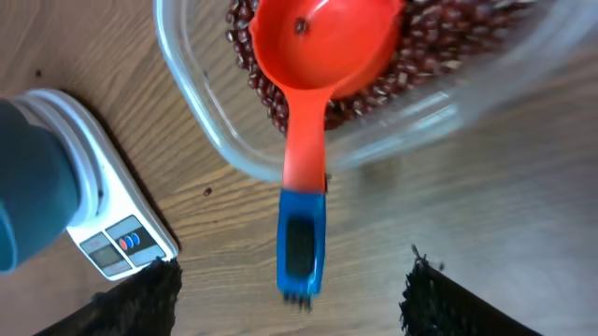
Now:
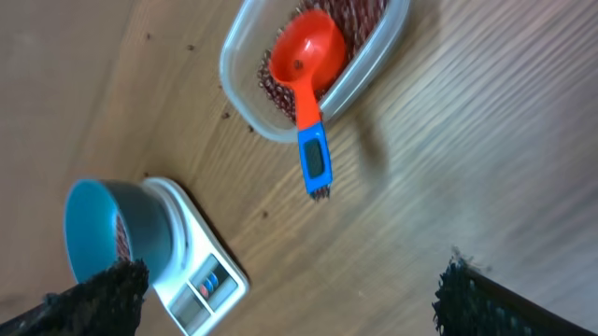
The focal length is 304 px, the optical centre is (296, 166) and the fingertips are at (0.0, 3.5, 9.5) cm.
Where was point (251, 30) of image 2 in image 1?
out of view
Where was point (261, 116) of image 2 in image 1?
[221, 110]
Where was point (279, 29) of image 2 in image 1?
out of view
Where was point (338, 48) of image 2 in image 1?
[386, 51]
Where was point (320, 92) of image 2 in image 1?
[334, 106]
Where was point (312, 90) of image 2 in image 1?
[323, 119]
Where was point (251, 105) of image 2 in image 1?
[208, 87]
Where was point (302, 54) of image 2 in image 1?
[313, 12]
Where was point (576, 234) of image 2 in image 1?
out of view
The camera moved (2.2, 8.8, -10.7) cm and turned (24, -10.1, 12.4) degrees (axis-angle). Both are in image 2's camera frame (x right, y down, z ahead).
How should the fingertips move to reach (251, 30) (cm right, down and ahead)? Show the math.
In image 1: out of view, so can't triangulate
Estimated depth ≈ 26.3 cm
Right of the camera = (x - centre x) * depth / focal length = (251 - 296) * 26.3 / 304 = -3.9 cm
Down from the camera = (y - centre y) * depth / focal length = (30 - 166) * 26.3 / 304 = -11.8 cm
From the fingertips = (right, down, depth) - fingertips = (-3.9, -11.8, 26.3) - (0.0, 3.5, 9.5) = (-3.9, -15.3, 16.8) cm
Between the fingers? no
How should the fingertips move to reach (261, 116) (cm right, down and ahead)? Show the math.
In image 1: (221, 110)
Lens distortion: small
With the camera's turn undone = (221, 110) rotated by (-24, 10.1, -12.4) degrees = (279, 250)
Shift in y = 250 - 116 = 134 px
Pixels from centre = 250 - 166 = 84 px
Depth = (focal length * move down - pixels from centre * move ahead) / shift = (304 * 8.8 - 84 * (-10.7)) / 134 = (2675.2 - (-898.8)) / 134 = 3574 / 134 = 26.7 cm
Right of the camera = (x - centre x) * depth / focal length = (261 - 296) * 26.7 / 304 = -3.1 cm
Down from the camera = (y - centre y) * depth / focal length = (116 - 166) * 26.7 / 304 = -4.4 cm
From the fingertips = (right, down, depth) - fingertips = (-3.1, -4.4, 26.7) - (0.0, 3.5, 9.5) = (-3.1, -7.9, 17.2) cm
Between the fingers? no
